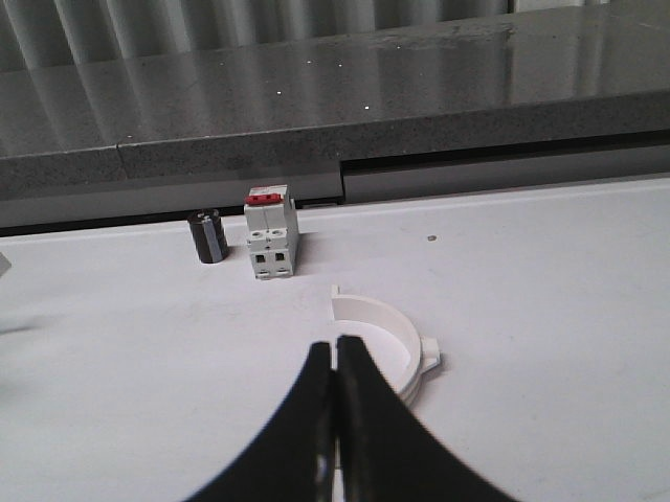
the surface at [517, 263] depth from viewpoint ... 0.44 m
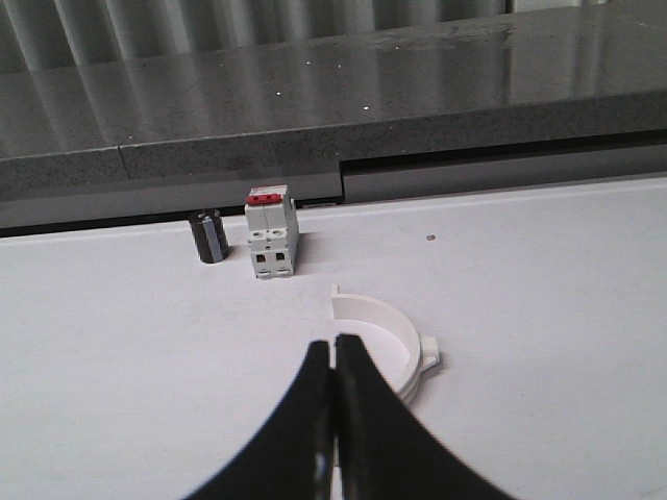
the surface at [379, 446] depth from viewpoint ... 0.07 m
